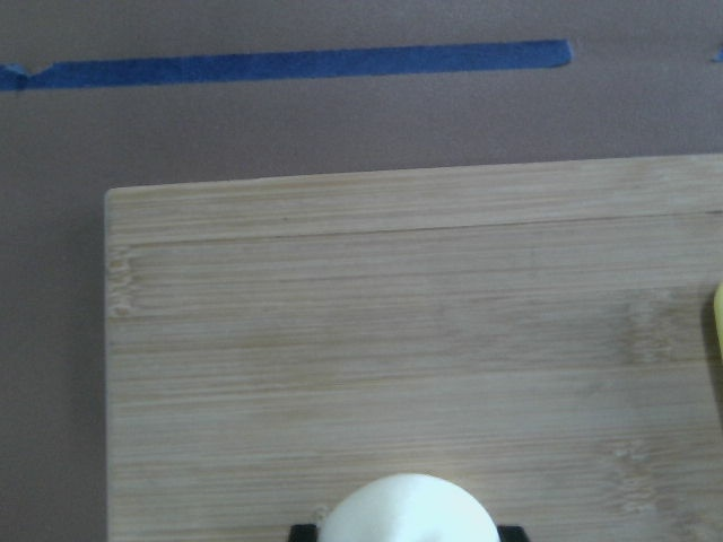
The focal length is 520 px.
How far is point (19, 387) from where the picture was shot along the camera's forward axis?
0.178 metres

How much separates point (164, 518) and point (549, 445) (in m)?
0.119

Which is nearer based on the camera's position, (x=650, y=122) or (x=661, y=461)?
(x=661, y=461)

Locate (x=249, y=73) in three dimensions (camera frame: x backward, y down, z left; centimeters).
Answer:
(-18.7, -7.0, 4.1)

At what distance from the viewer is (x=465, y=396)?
0.526 ft

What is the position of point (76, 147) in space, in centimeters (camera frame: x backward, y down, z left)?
(-18.5, -4.3, 10.2)

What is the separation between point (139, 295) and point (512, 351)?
0.117 meters

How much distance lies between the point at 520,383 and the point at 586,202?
6.1cm

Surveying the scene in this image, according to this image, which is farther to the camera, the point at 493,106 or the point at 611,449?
the point at 493,106

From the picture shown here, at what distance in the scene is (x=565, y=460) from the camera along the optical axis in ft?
0.520

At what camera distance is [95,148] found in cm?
18.5

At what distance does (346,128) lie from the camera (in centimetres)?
18.5

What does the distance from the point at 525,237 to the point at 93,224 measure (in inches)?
5.79

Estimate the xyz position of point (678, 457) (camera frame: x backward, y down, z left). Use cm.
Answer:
(-15.8, 5.7, -9.6)

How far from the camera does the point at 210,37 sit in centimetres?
18.8

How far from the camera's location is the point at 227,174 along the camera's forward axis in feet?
0.604

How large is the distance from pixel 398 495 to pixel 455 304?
0.059 m

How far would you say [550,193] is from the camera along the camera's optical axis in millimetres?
166

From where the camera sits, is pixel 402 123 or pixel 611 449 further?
pixel 402 123

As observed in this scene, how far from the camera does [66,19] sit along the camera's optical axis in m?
0.189

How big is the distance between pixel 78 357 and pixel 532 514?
156 millimetres
